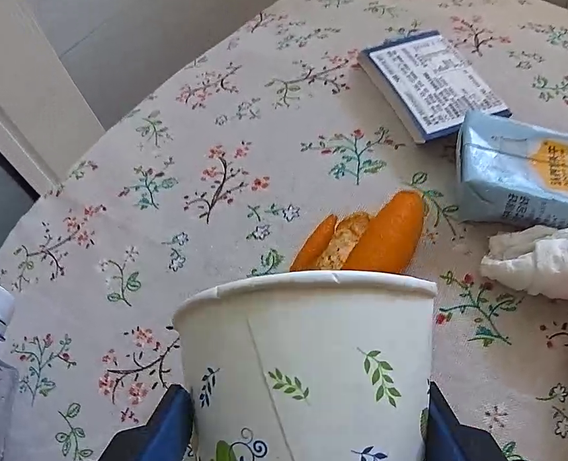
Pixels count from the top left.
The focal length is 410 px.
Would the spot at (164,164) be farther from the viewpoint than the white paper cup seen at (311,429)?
yes
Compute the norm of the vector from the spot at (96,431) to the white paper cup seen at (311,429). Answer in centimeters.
roughly 13.9 cm
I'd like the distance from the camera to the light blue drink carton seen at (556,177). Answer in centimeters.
roughly 15.6 cm
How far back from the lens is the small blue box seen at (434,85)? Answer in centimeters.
roughly 21.8 cm
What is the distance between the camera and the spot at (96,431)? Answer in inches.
roughly 6.5 in
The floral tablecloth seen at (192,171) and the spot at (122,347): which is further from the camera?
the floral tablecloth seen at (192,171)
